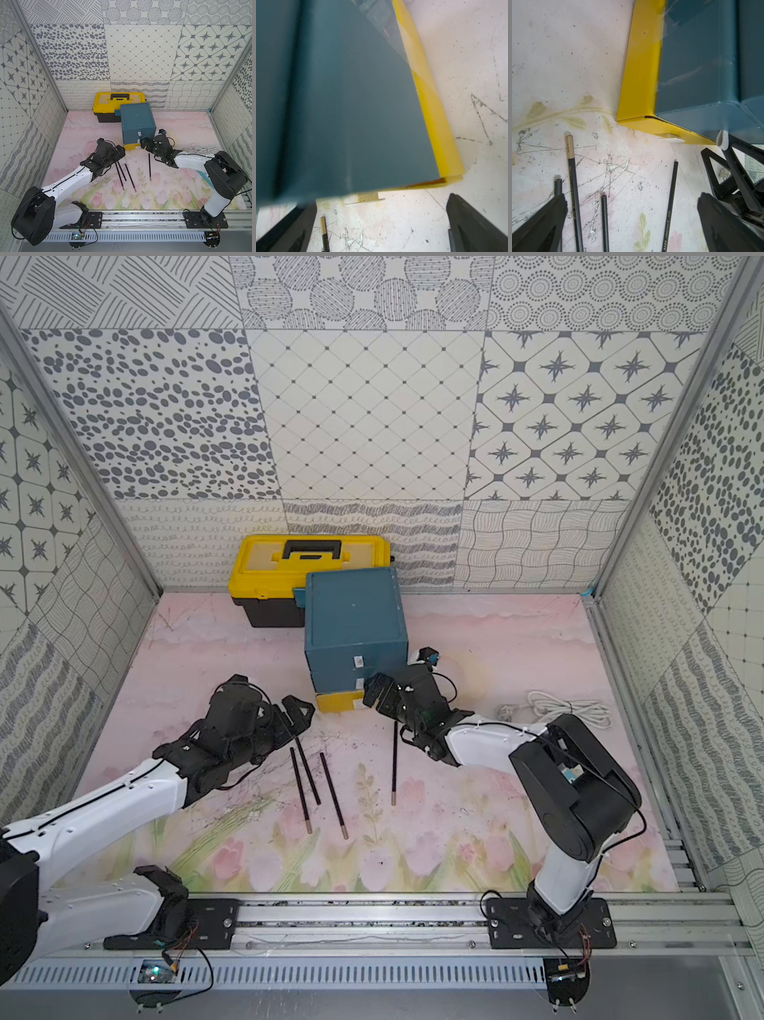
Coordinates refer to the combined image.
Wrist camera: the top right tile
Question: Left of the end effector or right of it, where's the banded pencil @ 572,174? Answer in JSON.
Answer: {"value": "left"}

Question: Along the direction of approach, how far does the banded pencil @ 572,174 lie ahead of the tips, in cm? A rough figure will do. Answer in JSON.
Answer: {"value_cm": 6}

